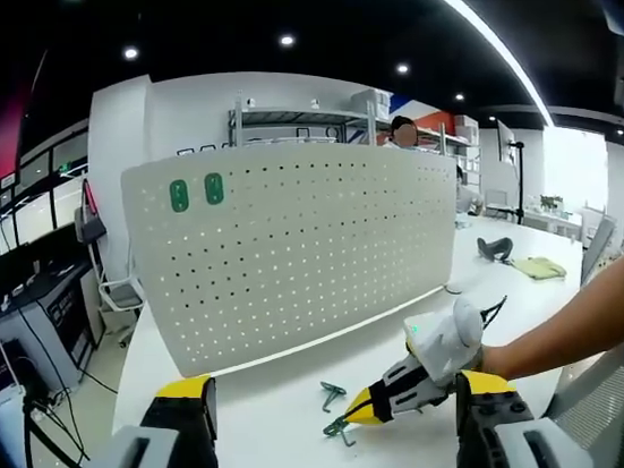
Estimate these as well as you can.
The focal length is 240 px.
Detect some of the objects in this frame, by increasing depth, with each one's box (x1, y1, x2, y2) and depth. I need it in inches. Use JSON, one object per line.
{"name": "white pegboard", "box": [122, 144, 455, 376], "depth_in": 13.6}
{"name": "black computer monitor", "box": [497, 120, 516, 165], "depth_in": 57.6}
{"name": "metal shelf rack", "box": [228, 97, 470, 154], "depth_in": 66.4}
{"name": "white office chair", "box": [485, 189, 510, 220], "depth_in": 132.2}

